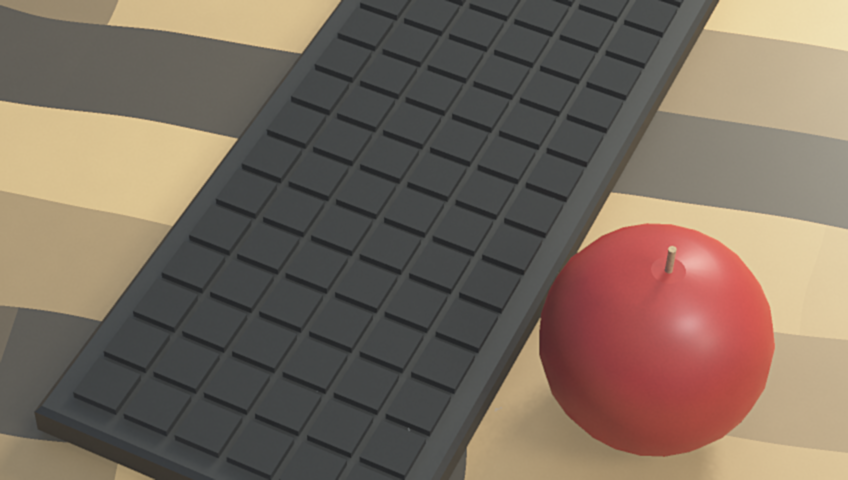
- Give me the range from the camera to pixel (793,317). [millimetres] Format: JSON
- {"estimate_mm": 724}
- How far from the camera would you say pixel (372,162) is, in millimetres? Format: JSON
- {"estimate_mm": 743}
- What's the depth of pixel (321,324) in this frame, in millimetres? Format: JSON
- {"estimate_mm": 694}
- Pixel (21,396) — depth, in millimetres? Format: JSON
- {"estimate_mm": 692}
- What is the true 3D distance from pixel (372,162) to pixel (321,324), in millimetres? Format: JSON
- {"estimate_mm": 76}
